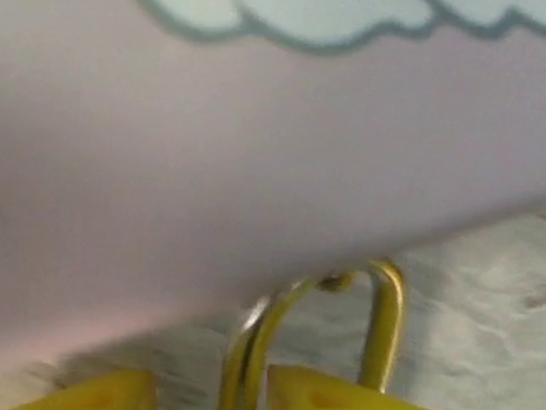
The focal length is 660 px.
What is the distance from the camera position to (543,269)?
18.0 cm

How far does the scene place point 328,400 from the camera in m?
0.083

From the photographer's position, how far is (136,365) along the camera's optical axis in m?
0.104

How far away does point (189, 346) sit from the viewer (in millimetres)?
111

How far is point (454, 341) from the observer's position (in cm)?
15.5

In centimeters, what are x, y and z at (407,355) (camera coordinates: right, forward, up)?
(2.7, 14.5, -3.1)

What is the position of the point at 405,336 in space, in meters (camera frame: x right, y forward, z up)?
(0.027, 0.145, -0.027)

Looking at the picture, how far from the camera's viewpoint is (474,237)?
163 millimetres

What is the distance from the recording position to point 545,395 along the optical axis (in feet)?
0.571

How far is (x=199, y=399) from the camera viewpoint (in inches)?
4.38

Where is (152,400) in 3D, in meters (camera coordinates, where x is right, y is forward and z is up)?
(-0.017, 0.092, -0.027)

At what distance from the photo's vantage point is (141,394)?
0.083m
